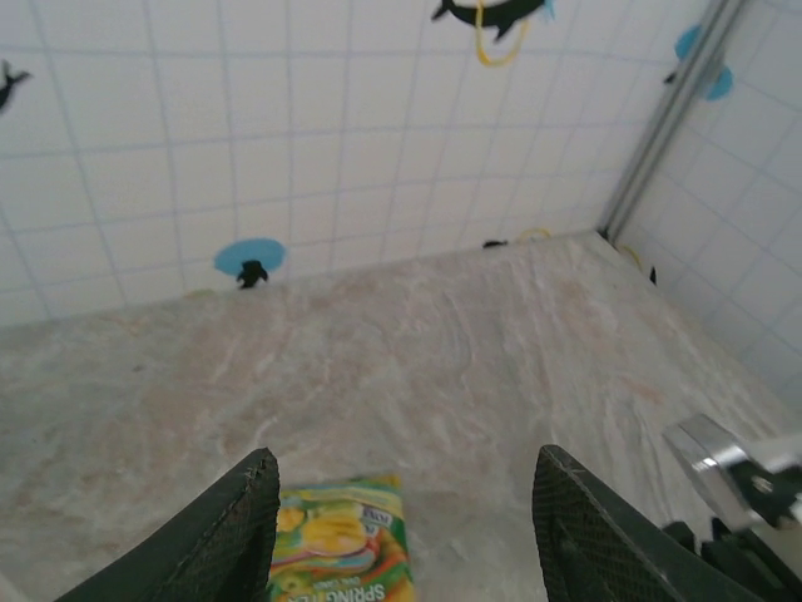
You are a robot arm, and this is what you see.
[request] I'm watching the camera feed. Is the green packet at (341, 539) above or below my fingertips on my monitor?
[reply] In the camera image, the green packet at (341, 539) is below the fingertips.
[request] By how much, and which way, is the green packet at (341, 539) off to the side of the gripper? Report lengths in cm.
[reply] Looks like 4.9 cm to the left.
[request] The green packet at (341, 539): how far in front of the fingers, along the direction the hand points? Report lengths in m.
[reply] Estimated 0.193 m.
